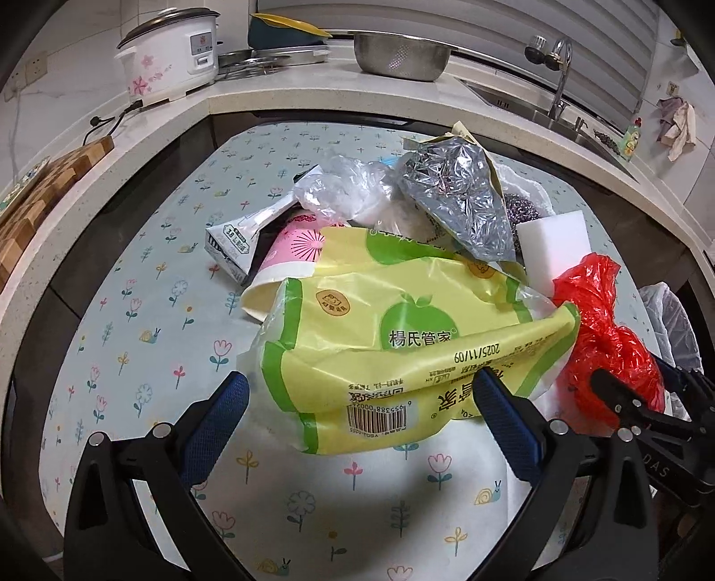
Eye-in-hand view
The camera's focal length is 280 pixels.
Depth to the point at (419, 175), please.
About 6.4in
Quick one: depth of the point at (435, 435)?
About 5.9in
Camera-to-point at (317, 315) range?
About 4.8in
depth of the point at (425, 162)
About 6.4in
